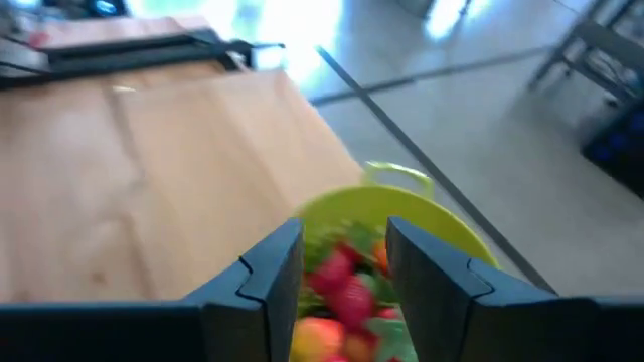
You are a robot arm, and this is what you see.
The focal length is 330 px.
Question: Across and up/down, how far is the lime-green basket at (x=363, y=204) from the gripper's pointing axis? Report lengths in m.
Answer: 0.02 right, then 0.04 down

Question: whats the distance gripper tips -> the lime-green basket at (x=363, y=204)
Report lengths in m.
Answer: 0.13

